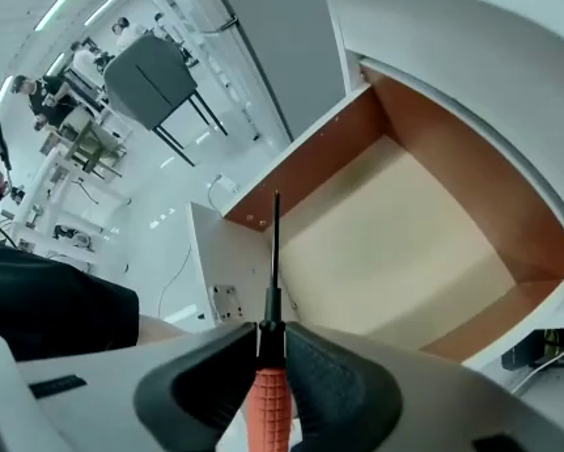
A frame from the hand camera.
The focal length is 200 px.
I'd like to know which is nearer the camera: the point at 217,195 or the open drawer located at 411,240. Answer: open drawer located at 411,240
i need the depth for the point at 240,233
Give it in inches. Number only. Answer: 12.1
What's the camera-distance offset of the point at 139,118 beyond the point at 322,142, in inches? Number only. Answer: 22.1
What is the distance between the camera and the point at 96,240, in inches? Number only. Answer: 59.6
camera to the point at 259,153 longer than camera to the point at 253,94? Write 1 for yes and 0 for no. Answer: 1
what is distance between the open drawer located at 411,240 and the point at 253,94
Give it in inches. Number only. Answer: 22.6
